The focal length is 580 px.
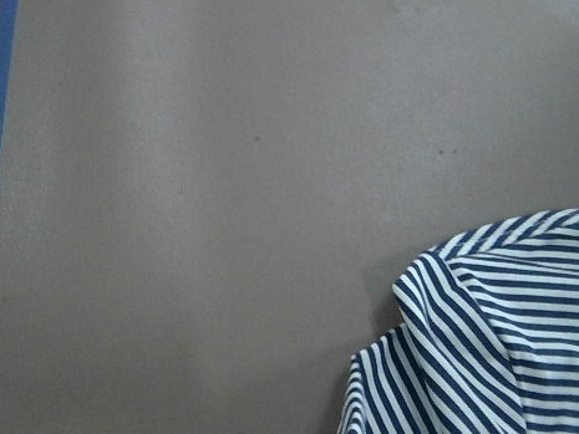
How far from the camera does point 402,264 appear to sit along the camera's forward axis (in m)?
0.258

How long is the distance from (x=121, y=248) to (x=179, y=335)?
0.046m

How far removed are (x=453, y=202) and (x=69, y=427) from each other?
0.627 ft

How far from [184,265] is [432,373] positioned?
110 mm

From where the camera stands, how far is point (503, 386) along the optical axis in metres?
0.231

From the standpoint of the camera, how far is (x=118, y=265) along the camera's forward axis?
0.240 m

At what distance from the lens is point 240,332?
235mm

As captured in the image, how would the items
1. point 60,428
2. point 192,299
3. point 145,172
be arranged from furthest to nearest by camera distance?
1. point 145,172
2. point 192,299
3. point 60,428

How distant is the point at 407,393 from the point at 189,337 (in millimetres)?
90

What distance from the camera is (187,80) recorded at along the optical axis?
28.4 cm

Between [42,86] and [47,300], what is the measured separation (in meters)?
0.105

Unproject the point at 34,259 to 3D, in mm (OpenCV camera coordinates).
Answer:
(-106, 18, 237)

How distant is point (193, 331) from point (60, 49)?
0.155m

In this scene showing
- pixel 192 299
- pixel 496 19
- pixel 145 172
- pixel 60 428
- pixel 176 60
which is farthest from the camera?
pixel 496 19

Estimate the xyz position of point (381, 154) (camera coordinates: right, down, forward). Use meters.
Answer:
(0.044, -0.030, 0.280)

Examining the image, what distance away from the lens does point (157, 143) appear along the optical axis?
0.267 meters

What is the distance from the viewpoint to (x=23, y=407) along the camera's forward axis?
0.213 m

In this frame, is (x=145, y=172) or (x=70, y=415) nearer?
(x=70, y=415)

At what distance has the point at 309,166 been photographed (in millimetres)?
273

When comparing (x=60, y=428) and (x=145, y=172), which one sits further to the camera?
(x=145, y=172)

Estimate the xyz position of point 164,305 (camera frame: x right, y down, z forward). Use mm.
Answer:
(-51, 36, 236)

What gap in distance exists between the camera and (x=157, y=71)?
284 millimetres

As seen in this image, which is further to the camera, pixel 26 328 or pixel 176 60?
pixel 176 60
